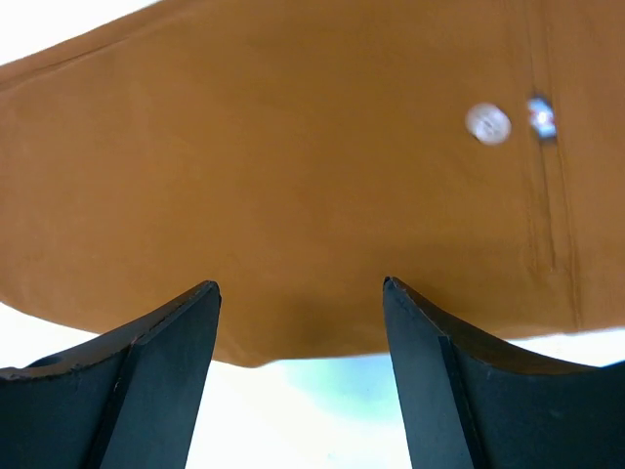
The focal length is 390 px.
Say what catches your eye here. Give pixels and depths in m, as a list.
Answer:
- fabric [293,147]: 0.224 m
- white button [486,124]: 0.180 m

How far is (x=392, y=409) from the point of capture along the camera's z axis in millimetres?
257

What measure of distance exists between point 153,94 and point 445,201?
205 mm

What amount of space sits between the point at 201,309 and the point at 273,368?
0.184m

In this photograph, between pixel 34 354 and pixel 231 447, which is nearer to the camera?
pixel 231 447

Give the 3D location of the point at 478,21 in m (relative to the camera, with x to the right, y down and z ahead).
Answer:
(0.075, -0.099, 0.176)

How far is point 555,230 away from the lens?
0.175 meters

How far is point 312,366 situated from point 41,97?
305 millimetres

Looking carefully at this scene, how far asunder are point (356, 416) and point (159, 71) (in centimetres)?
27.3

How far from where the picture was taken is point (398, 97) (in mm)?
196

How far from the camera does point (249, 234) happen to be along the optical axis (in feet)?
0.805

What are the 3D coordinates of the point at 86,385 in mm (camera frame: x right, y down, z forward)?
(-38, 25, 63)

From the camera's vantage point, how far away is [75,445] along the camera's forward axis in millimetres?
63

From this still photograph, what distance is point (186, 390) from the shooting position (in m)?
0.110

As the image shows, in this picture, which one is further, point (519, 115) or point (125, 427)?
point (519, 115)

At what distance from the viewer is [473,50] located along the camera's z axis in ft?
0.585

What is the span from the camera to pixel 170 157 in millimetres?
265

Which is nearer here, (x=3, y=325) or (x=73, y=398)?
(x=73, y=398)
